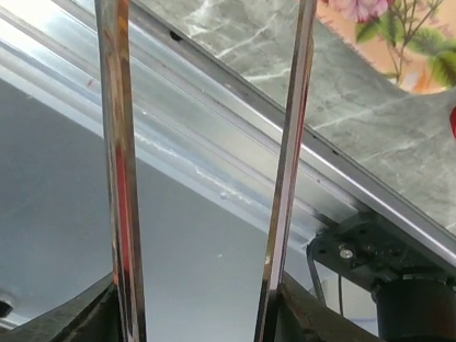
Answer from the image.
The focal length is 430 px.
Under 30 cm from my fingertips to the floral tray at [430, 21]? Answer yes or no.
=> Yes.
